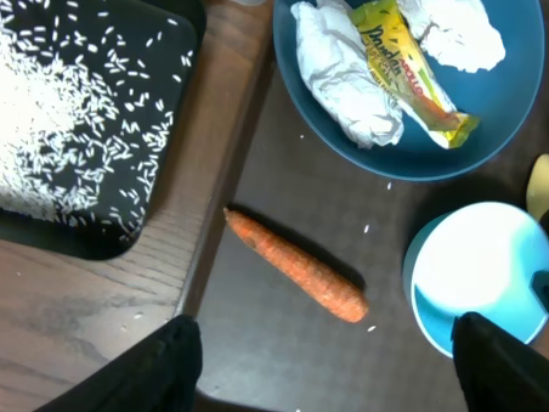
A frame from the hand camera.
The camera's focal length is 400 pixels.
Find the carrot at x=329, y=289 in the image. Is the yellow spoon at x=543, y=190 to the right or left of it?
right
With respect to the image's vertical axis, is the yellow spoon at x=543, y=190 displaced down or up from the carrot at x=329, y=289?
up
